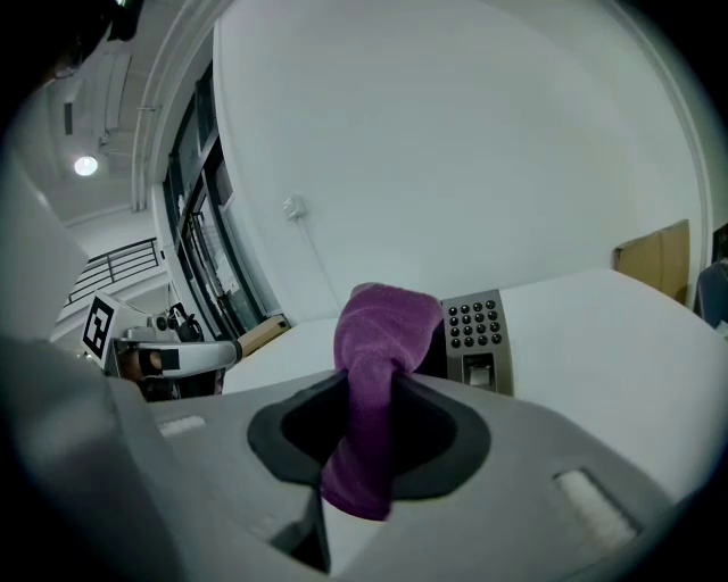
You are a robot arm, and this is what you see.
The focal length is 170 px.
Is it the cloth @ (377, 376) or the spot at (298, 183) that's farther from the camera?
the spot at (298, 183)
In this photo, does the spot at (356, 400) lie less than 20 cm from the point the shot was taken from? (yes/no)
yes
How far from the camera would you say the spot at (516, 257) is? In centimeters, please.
42.7 cm
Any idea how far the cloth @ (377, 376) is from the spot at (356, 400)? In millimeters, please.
21 mm
